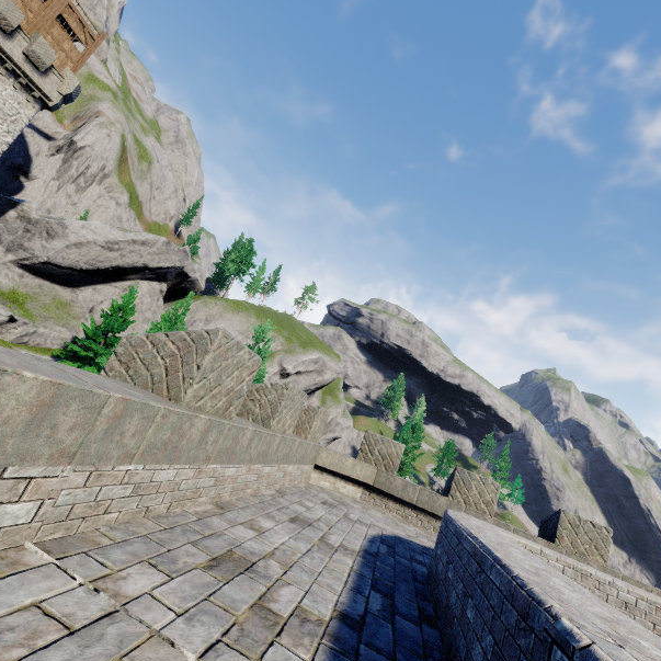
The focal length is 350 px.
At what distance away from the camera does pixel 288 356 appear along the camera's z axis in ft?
152

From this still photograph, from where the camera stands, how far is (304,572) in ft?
12.0

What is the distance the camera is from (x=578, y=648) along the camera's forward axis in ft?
4.82

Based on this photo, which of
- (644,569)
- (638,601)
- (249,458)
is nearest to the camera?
(249,458)

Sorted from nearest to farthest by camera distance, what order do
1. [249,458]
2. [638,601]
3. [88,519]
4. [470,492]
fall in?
1. [88,519]
2. [249,458]
3. [638,601]
4. [470,492]

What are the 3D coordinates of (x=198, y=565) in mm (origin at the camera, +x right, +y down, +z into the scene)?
(-1127, 2011, 3025)

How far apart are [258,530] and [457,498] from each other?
815 centimetres

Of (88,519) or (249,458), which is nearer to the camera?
(88,519)

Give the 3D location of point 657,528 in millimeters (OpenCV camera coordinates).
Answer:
(69627, 42277, 73475)

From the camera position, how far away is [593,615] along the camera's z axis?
6.66ft

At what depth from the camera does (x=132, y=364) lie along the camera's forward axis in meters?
4.19

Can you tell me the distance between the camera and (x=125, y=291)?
39.3 metres

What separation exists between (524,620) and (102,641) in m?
2.28

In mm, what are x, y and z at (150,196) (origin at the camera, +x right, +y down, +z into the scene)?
(-32771, -24402, 64622)

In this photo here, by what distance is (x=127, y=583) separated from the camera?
2.37m

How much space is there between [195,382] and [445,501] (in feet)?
30.0

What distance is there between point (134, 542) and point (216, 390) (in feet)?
5.99

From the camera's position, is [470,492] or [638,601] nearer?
[638,601]

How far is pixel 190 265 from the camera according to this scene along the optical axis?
4297 centimetres

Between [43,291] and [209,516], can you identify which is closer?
[209,516]

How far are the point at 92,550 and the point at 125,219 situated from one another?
6339cm

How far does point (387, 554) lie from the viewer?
5768 millimetres

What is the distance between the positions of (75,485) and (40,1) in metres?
39.3
